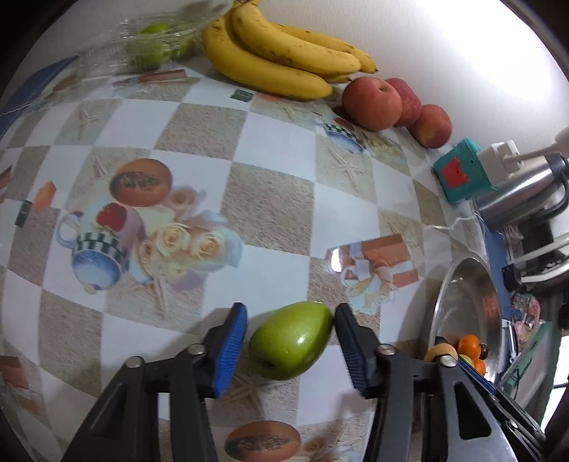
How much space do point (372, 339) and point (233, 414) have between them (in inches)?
3.89

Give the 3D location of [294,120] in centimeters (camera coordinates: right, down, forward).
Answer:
(0.7, -12.7, 18.6)

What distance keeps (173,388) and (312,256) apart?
0.121 meters

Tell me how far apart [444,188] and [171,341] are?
0.371m

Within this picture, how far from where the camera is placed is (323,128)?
0.197 metres

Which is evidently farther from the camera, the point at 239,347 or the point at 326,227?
the point at 326,227

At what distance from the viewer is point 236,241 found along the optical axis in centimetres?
13.9

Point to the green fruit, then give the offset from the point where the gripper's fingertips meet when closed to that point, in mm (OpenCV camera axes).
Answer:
[291,342], offset (2, 9, -32)

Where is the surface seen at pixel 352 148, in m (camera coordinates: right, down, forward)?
(0.067, -0.106, 0.203)

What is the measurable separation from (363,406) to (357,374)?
0.339ft

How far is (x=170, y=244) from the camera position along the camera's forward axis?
0.124m

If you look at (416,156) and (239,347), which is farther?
(416,156)

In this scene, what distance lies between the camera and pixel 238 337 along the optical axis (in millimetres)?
100

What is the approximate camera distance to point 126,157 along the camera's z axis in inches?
4.89

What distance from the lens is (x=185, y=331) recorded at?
114mm

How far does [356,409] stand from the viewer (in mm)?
132

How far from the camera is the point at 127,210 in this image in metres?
0.118

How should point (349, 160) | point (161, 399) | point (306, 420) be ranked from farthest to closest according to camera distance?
1. point (349, 160)
2. point (306, 420)
3. point (161, 399)
